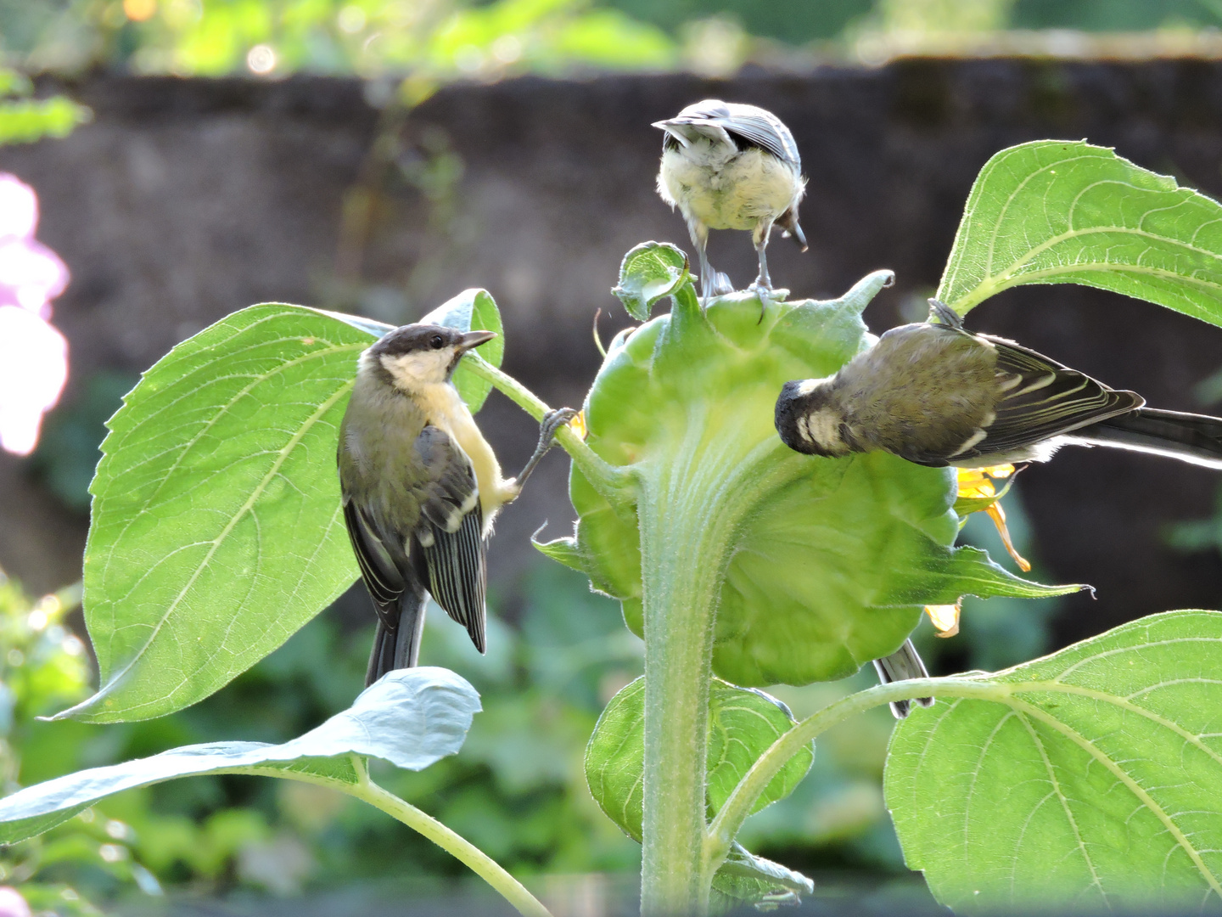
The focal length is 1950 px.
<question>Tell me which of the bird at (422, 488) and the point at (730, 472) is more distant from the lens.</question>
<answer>the bird at (422, 488)</answer>
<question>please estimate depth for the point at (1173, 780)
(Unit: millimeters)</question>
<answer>565mm</answer>
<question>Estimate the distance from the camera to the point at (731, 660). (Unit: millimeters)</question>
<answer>553mm</answer>
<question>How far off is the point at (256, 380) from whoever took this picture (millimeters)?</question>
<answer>594mm</answer>
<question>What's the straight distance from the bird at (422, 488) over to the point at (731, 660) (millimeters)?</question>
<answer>253mm</answer>
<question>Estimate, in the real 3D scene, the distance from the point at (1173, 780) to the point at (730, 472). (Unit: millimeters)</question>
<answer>164mm</answer>
